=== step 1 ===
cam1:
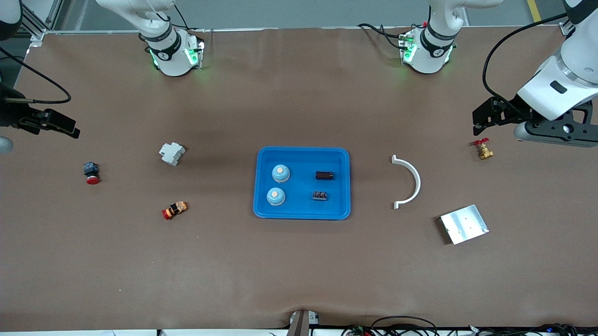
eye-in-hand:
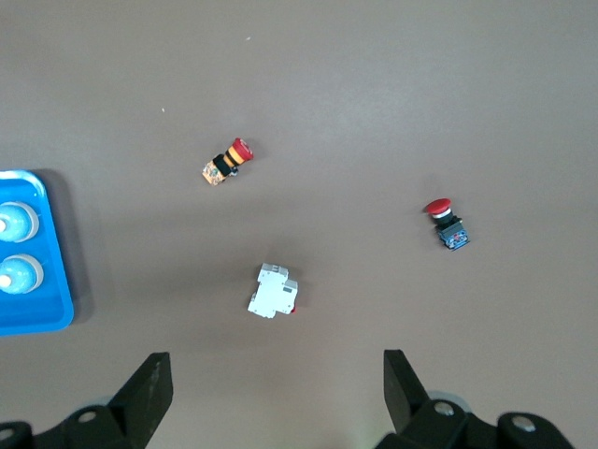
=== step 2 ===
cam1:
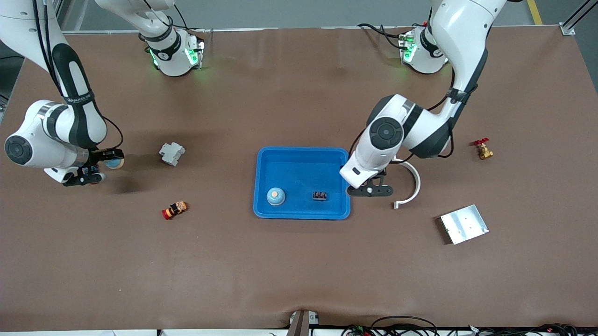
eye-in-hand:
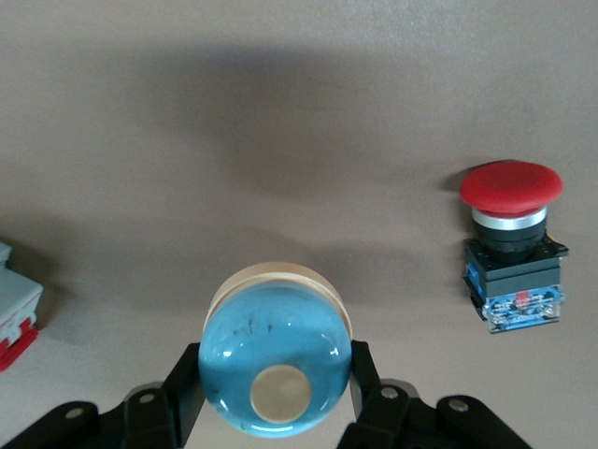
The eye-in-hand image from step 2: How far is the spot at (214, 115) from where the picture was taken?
Approximately 6.5 in.

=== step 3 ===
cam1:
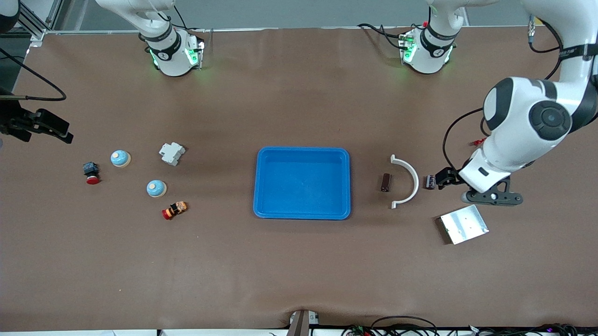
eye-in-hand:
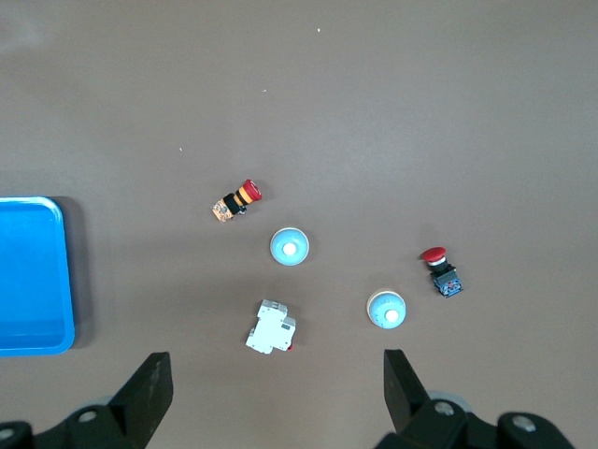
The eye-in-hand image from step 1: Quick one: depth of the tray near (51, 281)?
I'd say 23.9 in.

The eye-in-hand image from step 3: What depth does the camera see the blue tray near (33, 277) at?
Roughly 24.1 in from the viewpoint.

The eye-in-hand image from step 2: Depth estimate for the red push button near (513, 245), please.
It's about 6.1 in away.

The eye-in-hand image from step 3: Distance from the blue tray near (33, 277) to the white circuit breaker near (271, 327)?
That's roughly 16.5 in.

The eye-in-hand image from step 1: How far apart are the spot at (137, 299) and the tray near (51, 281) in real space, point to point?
Around 5.8 in.

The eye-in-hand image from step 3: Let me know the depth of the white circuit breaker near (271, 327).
Around 23.1 in.

